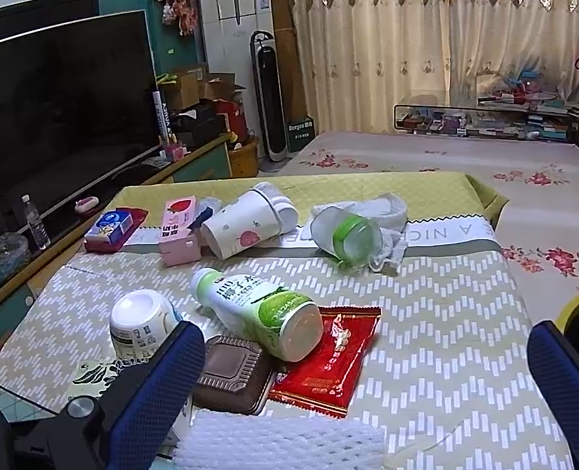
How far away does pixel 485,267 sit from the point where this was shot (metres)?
0.398 metres
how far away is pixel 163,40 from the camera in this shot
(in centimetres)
238.2 centimetres
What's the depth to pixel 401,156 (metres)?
2.203 metres
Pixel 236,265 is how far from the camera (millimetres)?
495 millimetres
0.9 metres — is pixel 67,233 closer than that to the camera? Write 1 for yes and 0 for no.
0
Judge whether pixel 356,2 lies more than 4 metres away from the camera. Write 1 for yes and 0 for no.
0
